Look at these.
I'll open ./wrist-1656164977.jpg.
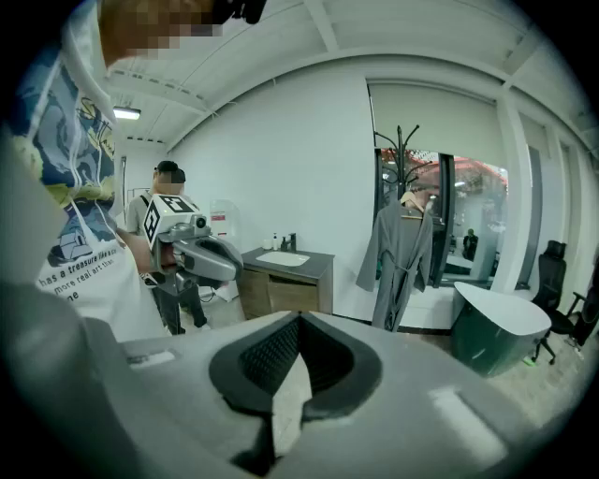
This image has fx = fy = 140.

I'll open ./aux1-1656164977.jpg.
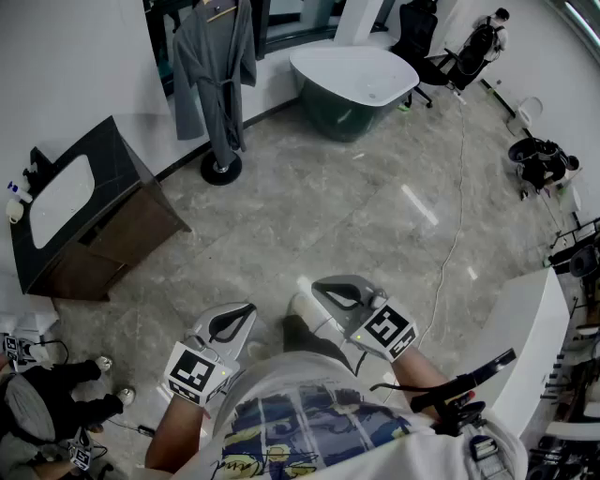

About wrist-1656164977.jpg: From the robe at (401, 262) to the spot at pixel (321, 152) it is 1050 millimetres.
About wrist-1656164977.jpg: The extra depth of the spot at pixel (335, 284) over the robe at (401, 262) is 475 millimetres.
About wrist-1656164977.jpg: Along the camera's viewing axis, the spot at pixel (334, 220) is 1155 millimetres out.
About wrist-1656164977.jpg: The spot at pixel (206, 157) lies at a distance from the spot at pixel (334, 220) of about 1986 millimetres.
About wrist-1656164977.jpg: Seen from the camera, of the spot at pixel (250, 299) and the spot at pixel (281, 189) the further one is the spot at pixel (281, 189).
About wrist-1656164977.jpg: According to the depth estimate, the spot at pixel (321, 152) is 1093 millimetres from the camera.
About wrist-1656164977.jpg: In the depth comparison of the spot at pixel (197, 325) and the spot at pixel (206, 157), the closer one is the spot at pixel (197, 325).
